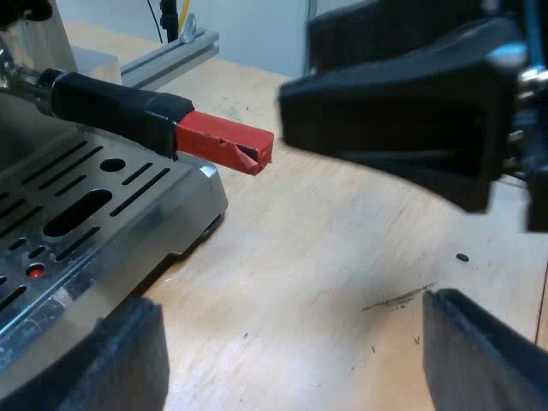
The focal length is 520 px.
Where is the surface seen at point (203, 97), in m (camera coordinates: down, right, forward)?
(-0.145, -0.092, 0.621)

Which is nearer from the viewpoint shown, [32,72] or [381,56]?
[381,56]

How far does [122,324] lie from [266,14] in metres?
1.228

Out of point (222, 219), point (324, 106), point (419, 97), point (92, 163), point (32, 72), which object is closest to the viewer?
point (419, 97)

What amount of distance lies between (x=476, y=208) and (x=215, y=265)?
0.849ft

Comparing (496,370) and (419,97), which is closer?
(496,370)

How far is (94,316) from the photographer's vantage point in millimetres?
313

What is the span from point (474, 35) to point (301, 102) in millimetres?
59

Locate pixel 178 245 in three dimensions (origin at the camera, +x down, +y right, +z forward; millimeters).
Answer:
(19, -74, 375)

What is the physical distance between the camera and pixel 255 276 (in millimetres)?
389

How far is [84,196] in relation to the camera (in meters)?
0.364

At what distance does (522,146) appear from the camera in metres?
0.149

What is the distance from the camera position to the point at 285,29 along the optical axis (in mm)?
1246

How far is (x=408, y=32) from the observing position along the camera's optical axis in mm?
196

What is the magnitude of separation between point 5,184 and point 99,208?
0.069 metres

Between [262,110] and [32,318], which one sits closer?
[32,318]

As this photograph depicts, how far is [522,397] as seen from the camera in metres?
0.075

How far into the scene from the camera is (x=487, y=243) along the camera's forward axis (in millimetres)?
435

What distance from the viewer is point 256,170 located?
0.807 feet

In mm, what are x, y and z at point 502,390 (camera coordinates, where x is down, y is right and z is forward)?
(27, 35, 82)

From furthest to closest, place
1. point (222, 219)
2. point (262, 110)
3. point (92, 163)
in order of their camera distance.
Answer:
point (262, 110) > point (222, 219) > point (92, 163)

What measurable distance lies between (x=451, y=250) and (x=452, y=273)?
1.09 inches

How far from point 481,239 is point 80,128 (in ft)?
1.139
